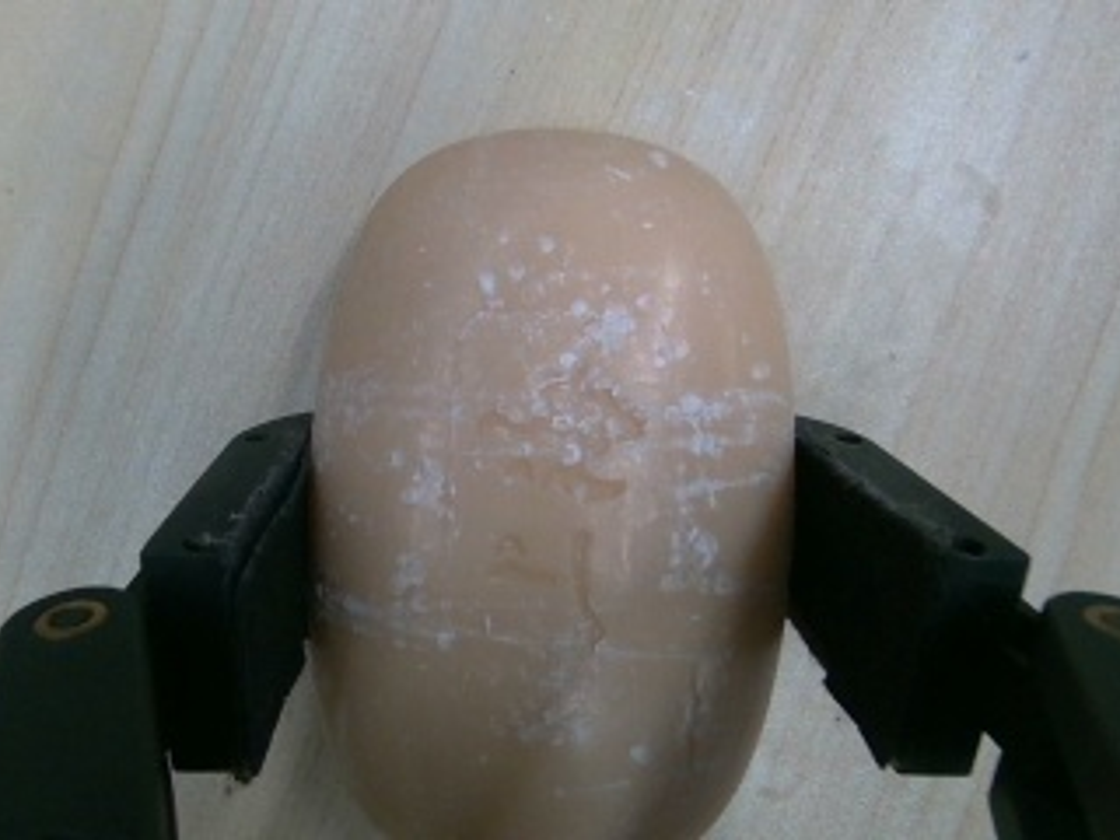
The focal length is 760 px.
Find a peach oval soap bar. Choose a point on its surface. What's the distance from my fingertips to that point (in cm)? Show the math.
Where the fingertips would meet: at (541, 470), depth ≈ 11.4 cm
Peach oval soap bar: at (551, 432), depth ≈ 7.3 cm
Ahead = object depth - fingertip depth = 7.3 - 11.4 = -4.1 cm
Right of the fingertips ≈ -0.2 cm
Down from the fingertips ≈ -0.6 cm
Distance = √(ahead² + right² + down²) = √((-4.1)² + (-0.2)² + (-0.6)²) = 4.1 cm
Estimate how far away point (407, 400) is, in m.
0.076
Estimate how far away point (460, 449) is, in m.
0.074
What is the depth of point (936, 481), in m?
0.108
